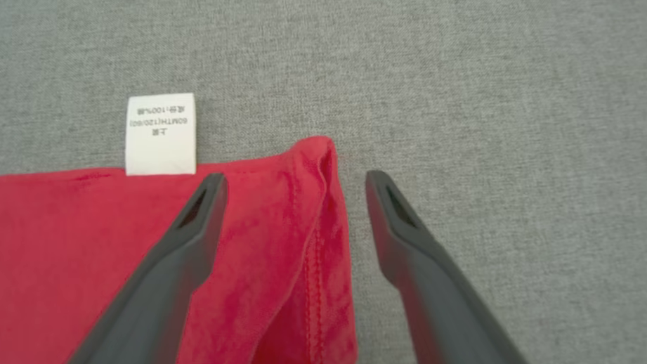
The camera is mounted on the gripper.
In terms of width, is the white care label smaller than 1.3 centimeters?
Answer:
nope
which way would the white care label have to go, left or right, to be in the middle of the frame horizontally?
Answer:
right
